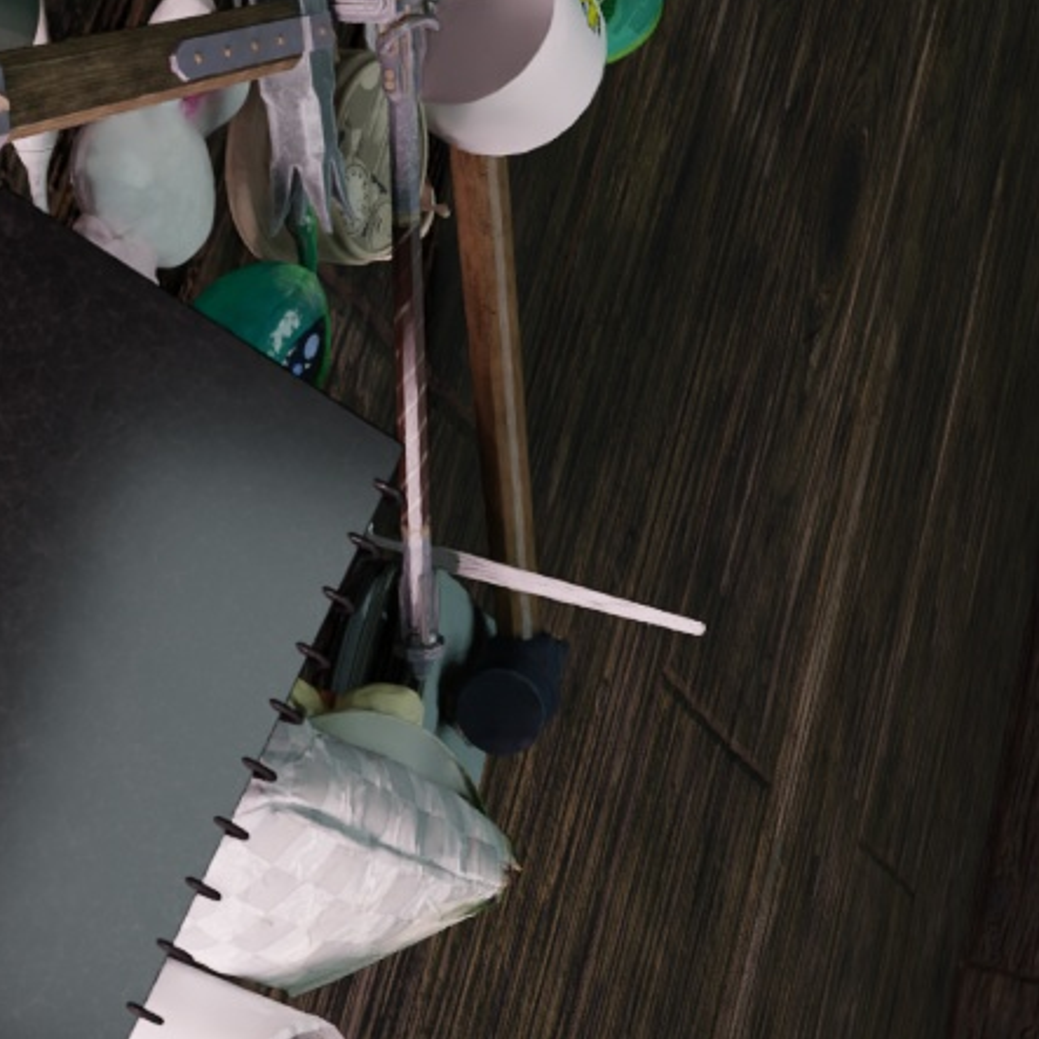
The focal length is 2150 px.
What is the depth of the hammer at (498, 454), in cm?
99.7
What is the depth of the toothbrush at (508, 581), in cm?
89.1
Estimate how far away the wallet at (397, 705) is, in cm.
100.1
